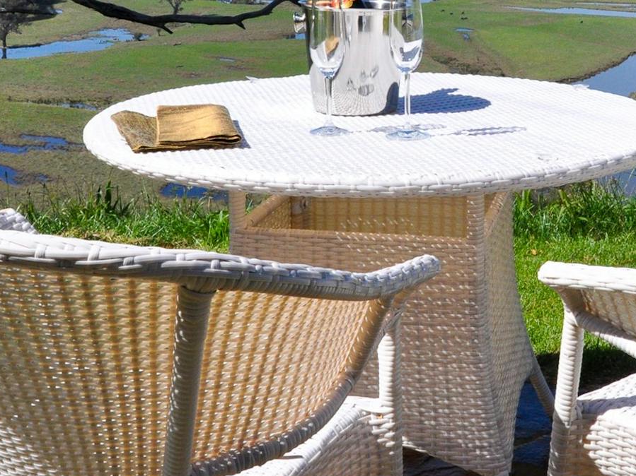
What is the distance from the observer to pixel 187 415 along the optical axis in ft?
3.45

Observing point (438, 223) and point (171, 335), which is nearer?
point (171, 335)

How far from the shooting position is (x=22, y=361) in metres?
1.06

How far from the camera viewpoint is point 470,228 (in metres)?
1.82

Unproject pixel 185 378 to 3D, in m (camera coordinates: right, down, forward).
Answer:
(-0.12, 0.13, 1.02)

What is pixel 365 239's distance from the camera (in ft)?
6.08

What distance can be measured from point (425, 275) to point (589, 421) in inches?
15.9

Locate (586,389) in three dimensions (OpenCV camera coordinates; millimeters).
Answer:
(638, 361, 2521)

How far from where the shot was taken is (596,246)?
12.5ft

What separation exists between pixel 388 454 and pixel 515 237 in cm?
274

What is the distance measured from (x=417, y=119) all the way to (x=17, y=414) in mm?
1123

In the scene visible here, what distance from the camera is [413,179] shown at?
1.55 m

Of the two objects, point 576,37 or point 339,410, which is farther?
point 576,37

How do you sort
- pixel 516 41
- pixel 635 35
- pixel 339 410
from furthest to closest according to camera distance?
pixel 635 35
pixel 516 41
pixel 339 410

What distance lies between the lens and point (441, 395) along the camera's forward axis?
190 cm

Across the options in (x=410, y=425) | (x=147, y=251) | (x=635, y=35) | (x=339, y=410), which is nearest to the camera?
(x=147, y=251)

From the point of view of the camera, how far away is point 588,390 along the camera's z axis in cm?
258

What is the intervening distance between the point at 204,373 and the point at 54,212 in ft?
12.4

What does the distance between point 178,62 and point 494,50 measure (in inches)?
159

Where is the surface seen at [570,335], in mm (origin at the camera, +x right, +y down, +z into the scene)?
(331, 129, 1389)

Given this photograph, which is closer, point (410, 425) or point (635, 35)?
point (410, 425)

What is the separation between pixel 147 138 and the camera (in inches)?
72.5

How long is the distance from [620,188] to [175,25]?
6819 millimetres
